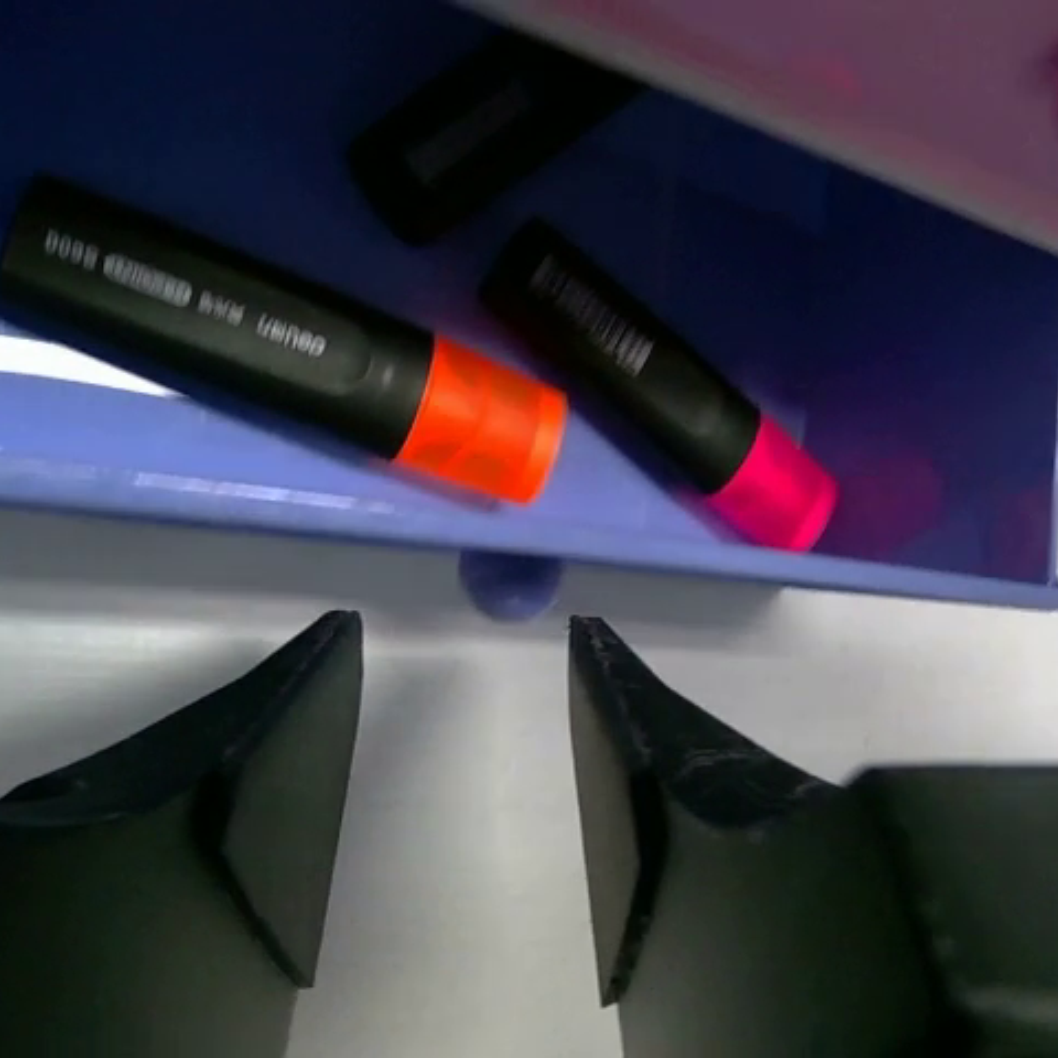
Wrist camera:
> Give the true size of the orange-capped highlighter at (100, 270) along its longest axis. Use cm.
About 10.7 cm
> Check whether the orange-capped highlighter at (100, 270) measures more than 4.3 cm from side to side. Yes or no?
No
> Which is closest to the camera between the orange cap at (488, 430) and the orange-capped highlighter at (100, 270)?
The orange-capped highlighter
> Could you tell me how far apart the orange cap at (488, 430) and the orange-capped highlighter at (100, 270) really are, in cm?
About 7.6 cm
